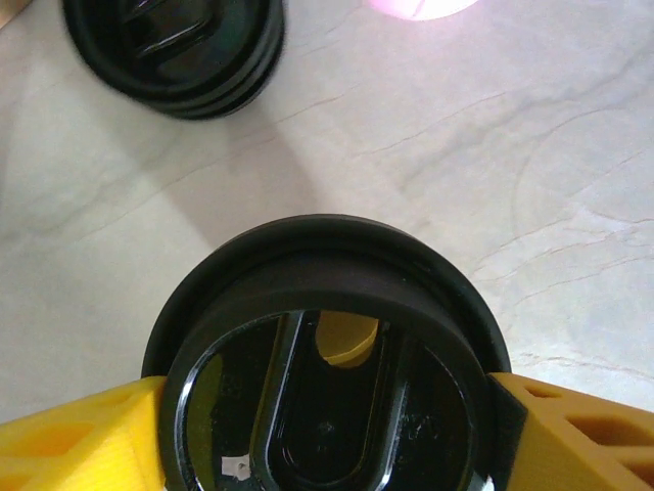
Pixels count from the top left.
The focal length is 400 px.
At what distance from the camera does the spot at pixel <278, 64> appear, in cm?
around 20.9 centimetres

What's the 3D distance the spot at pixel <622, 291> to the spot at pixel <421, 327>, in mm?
around 208 millimetres

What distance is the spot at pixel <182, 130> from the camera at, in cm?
around 20.7 centimetres

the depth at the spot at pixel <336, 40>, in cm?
around 21.0 centimetres

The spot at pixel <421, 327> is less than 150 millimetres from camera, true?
yes

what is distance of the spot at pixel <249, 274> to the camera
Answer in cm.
around 9.1 centimetres

